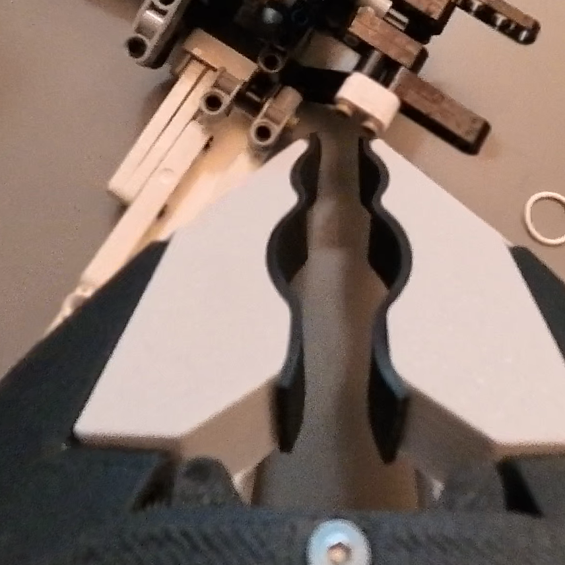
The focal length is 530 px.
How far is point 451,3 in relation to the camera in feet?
0.419

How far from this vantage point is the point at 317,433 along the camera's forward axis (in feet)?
0.510

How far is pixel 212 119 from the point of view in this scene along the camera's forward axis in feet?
0.492

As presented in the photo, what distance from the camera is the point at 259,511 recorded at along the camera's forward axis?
0.194ft

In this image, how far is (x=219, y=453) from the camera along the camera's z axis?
0.073m

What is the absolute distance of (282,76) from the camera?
0.480 ft

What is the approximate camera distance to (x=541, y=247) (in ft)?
0.514

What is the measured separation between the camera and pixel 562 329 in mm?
76

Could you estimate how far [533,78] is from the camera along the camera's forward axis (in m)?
0.161
